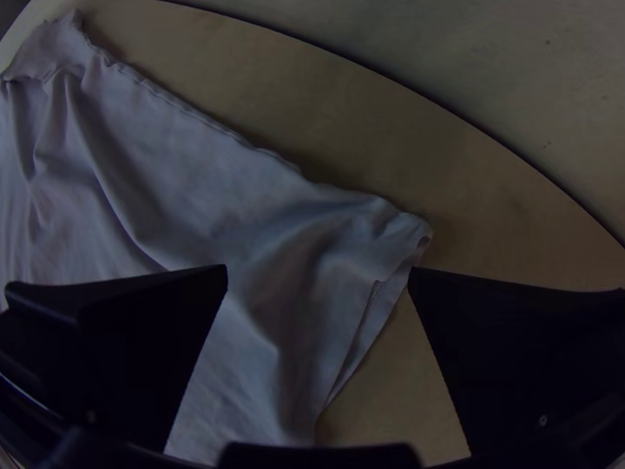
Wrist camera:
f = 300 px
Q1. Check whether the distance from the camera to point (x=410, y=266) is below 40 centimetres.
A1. yes

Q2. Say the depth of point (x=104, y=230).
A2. 18.7 centimetres.

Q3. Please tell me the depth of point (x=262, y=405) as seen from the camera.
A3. About 17.1 centimetres from the camera.

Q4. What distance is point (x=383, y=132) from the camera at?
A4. Roughly 18.6 centimetres.

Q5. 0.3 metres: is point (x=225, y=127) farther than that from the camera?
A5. no

